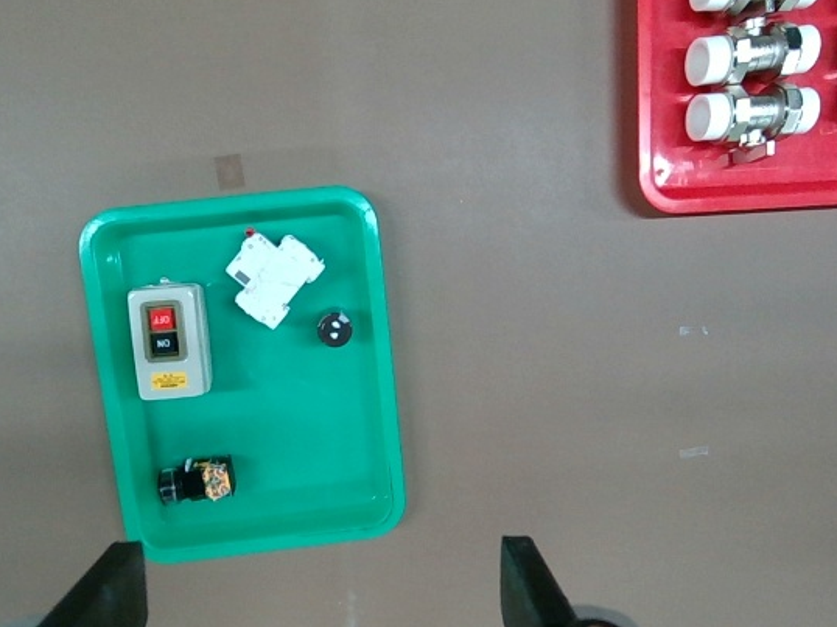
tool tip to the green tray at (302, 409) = 42.4 cm.
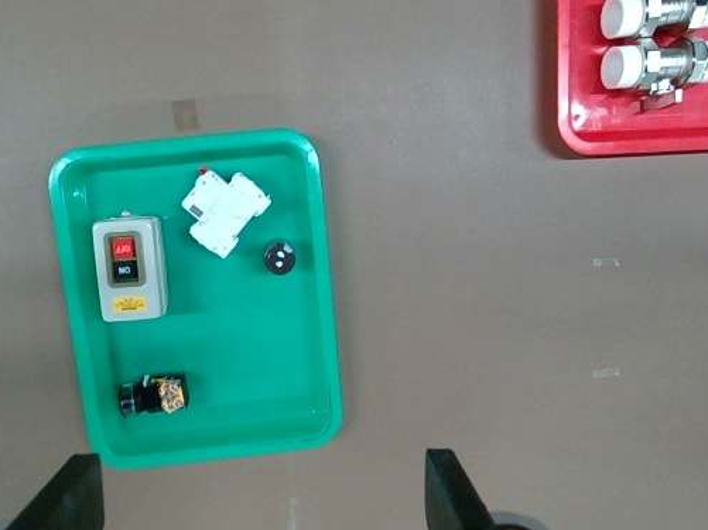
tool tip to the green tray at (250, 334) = 42.5 cm.
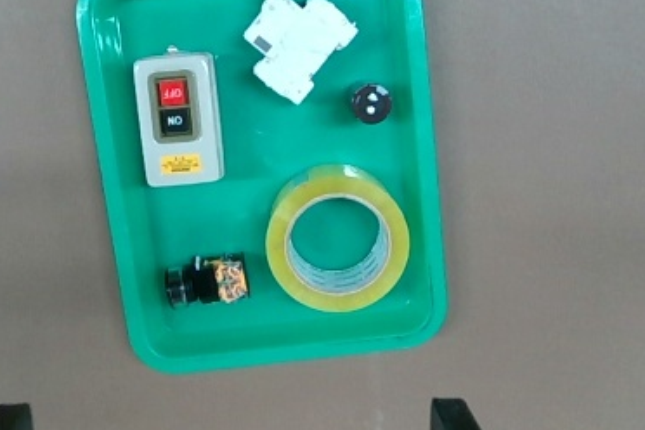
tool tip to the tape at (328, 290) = 37.7 cm.
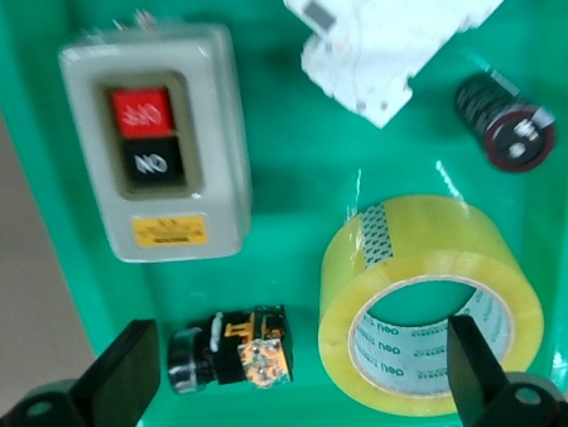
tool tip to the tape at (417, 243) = 8.3 cm.
